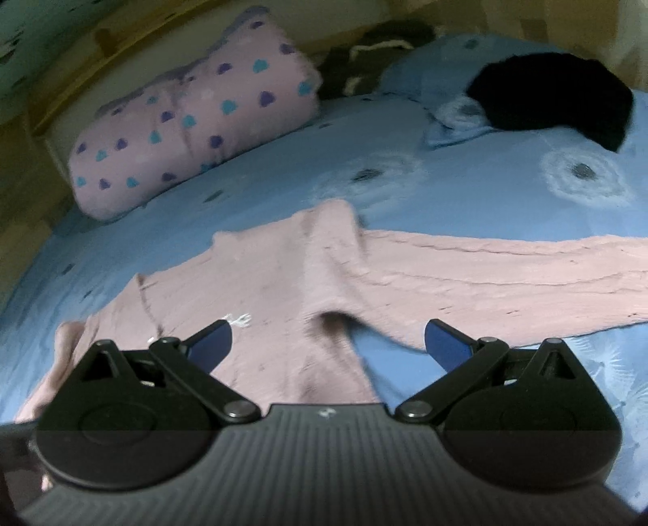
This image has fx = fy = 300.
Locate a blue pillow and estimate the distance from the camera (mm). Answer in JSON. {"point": [444, 77], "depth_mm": 572}
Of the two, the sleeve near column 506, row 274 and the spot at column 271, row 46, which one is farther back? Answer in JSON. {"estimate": "spot at column 271, row 46"}
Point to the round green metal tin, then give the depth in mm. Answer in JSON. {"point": null, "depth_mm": null}
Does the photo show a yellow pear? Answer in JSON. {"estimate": false}
